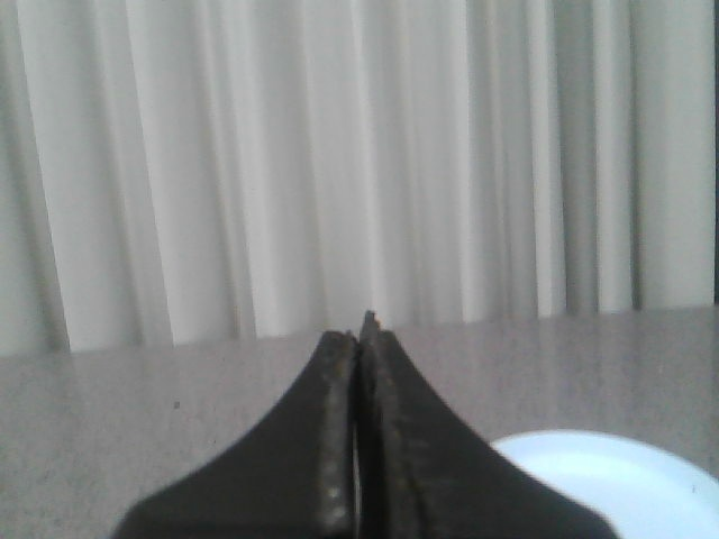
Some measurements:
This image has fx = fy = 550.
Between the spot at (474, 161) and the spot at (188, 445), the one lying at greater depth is the spot at (474, 161).
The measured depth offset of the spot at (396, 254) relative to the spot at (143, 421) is eight inches.
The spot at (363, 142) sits thirty inches from the camera.
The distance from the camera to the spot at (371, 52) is thirty inches.
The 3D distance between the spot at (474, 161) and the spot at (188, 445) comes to twenty inches.
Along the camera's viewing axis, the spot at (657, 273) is thirty-two inches out.
